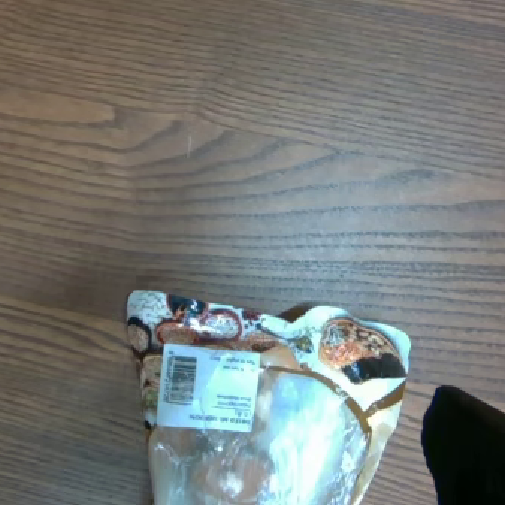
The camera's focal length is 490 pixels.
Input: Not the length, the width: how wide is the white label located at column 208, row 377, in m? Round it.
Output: 0.05 metres.
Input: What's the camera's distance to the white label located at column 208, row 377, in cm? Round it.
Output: 24 centimetres.
